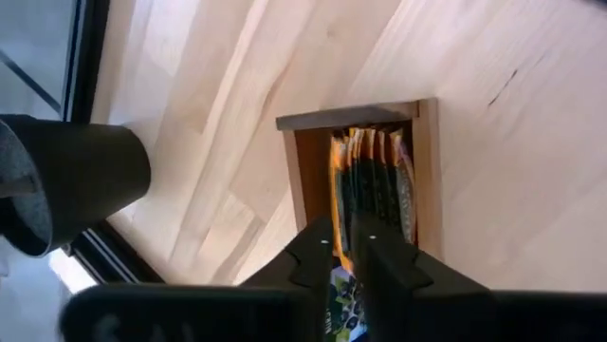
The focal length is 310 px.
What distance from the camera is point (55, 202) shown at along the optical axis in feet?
0.74

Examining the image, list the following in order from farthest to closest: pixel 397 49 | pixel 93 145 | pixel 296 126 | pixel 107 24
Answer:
pixel 107 24 > pixel 93 145 > pixel 397 49 > pixel 296 126

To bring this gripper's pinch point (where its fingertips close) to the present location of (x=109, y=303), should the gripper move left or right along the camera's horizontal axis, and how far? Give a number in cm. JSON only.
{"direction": "left", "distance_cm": 3.3}

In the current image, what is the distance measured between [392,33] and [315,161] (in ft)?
0.30

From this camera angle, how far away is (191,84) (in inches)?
10.24

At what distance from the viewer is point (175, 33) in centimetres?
25.4

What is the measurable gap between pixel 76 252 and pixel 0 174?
0.483ft

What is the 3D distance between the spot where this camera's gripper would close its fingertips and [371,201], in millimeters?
35

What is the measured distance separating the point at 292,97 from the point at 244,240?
0.14 m

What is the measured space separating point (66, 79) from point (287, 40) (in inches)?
9.96

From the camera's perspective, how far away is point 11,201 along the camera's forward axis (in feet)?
0.92

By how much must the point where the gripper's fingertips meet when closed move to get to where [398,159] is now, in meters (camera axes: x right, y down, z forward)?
(0.030, -0.025, 0.022)

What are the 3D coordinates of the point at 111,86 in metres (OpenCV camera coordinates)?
(-0.197, -0.088, 0.308)

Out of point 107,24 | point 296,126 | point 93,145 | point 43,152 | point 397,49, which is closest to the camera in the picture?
point 296,126

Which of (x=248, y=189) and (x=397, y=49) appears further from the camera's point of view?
(x=248, y=189)

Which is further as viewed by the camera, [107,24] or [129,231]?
[129,231]

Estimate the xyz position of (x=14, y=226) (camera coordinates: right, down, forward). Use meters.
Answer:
(-0.268, 0.048, 0.280)

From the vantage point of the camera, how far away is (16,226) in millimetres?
280

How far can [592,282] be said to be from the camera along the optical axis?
0.17m

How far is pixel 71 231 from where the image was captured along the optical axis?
24.6cm

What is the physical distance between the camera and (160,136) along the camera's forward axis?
29.3cm

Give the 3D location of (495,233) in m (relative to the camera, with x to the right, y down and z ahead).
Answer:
(0.114, 0.035, 0.183)

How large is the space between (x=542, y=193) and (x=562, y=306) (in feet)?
0.55

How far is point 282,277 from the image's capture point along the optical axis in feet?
0.20

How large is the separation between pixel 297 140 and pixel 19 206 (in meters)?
0.28

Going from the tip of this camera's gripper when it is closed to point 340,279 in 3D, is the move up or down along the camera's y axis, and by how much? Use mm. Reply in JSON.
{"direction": "down", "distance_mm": 44}

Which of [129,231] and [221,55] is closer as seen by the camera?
[221,55]
